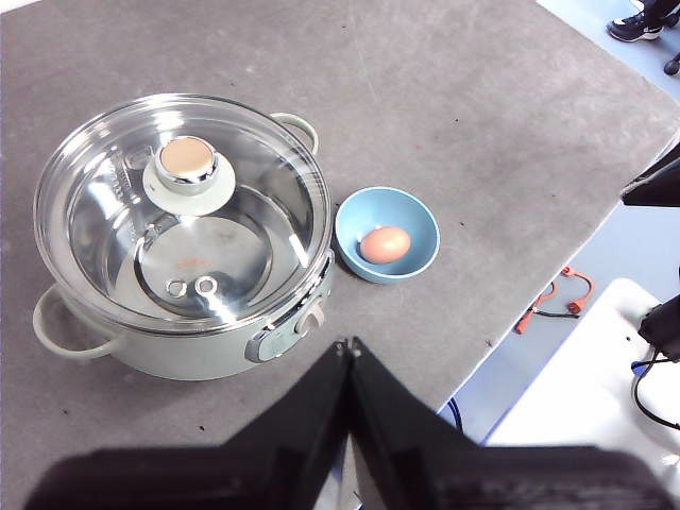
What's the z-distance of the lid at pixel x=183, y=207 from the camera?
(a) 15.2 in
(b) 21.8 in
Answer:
a
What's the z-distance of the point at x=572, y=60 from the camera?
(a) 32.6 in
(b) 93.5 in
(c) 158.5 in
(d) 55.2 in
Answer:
a
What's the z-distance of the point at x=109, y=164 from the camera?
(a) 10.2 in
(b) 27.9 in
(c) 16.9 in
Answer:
c
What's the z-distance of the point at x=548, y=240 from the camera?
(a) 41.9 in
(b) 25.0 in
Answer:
b
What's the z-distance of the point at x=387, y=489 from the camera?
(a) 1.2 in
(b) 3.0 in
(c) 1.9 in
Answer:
b
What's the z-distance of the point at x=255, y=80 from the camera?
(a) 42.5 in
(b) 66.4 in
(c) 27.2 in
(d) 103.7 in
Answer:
c
